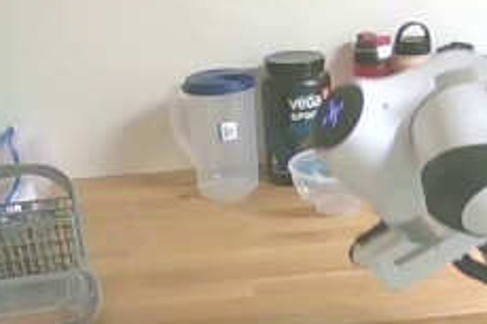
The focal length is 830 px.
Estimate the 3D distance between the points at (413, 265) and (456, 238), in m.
0.056
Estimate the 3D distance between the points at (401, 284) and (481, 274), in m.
0.098
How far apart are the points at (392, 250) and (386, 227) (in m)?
0.027
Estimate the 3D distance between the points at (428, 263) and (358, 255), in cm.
7.8
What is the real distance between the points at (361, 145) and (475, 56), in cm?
13.4
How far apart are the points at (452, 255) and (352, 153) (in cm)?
22.2
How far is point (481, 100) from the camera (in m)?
0.715
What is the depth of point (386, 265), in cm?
90.1
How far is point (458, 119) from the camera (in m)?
0.706
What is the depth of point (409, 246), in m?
0.884
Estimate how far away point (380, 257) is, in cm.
88.9
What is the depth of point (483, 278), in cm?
95.8
